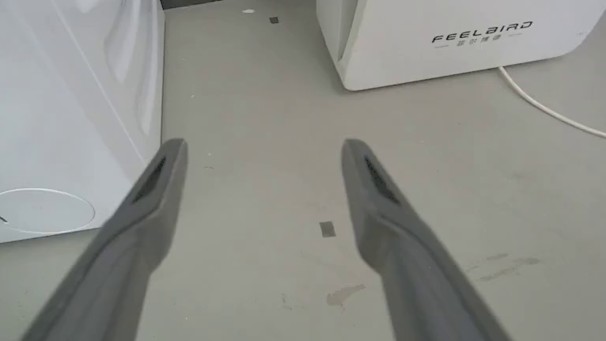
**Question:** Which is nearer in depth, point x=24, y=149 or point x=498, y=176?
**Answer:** Point x=24, y=149.

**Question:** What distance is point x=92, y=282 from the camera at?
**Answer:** About 7 centimetres.

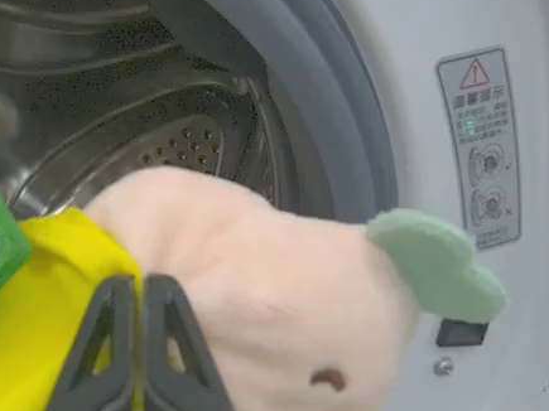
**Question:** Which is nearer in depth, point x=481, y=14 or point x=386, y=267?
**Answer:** Point x=386, y=267.

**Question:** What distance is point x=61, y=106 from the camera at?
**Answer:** About 54 centimetres.

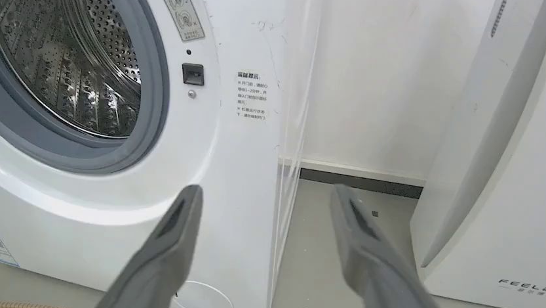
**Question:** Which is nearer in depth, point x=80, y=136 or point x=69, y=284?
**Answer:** Point x=80, y=136.

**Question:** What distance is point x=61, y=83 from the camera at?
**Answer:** About 67 centimetres.

